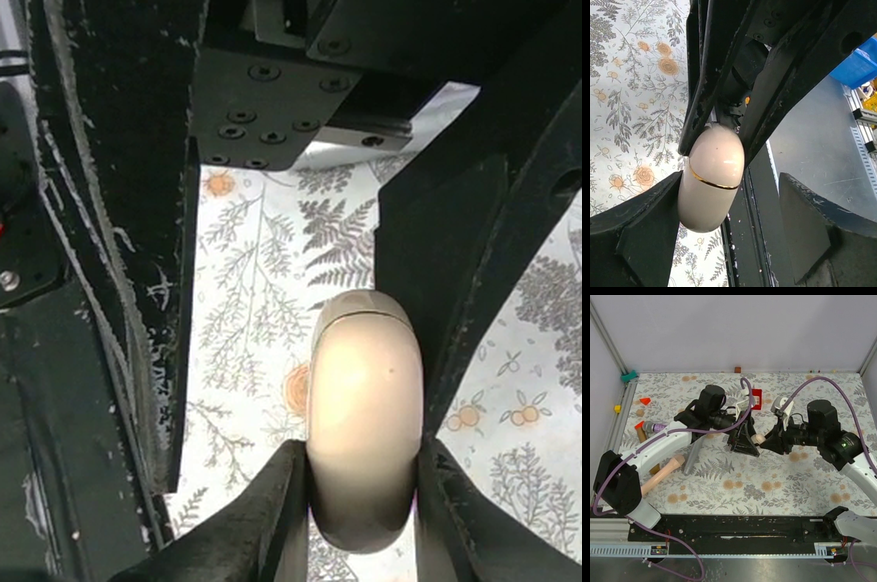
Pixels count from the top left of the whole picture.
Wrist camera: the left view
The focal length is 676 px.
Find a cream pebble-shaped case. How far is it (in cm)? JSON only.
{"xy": [363, 419], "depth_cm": 12.3}
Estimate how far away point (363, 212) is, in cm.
46.4
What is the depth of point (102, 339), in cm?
46.8
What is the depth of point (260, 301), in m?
0.456
